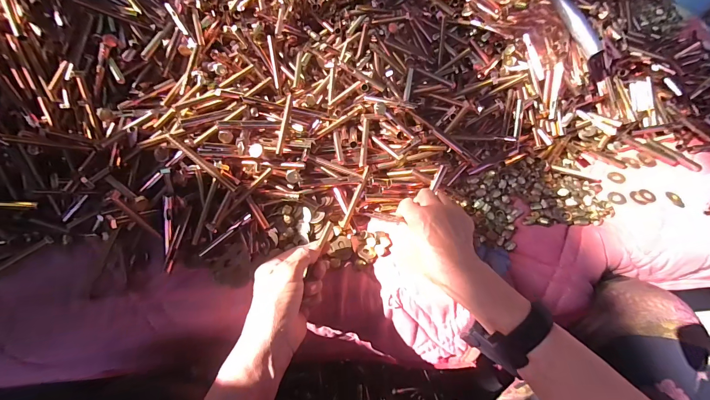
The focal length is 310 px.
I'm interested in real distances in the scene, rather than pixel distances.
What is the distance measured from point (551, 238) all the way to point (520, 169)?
11.5 centimetres

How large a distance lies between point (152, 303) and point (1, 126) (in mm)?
306

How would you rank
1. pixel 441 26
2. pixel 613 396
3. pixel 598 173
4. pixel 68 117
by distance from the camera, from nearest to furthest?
1. pixel 613 396
2. pixel 68 117
3. pixel 598 173
4. pixel 441 26

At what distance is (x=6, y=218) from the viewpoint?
37.2 cm

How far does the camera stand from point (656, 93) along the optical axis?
1.819ft

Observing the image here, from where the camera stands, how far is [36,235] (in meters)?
0.381

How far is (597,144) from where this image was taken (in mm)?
531

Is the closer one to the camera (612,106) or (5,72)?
(5,72)

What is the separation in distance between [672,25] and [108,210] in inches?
46.20

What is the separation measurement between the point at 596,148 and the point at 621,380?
0.400 meters

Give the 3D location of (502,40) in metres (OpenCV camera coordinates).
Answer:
(0.264, -0.284, 0.556)

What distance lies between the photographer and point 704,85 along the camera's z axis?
567mm

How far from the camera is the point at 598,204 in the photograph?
1.518 ft

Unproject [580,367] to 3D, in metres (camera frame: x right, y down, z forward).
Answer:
(0.196, 0.146, 0.270)

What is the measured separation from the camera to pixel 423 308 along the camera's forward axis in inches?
15.13

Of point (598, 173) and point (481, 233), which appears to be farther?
point (598, 173)

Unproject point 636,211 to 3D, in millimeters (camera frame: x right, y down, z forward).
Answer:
(414, 16, 457)

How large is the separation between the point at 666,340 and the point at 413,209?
11.57 inches

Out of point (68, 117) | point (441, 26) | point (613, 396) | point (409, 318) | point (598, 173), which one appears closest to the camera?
point (613, 396)

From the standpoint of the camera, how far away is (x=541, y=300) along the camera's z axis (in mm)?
388

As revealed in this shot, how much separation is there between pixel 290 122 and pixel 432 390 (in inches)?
24.90

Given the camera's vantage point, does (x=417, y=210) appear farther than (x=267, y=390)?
Yes

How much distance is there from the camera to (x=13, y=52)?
0.385 metres
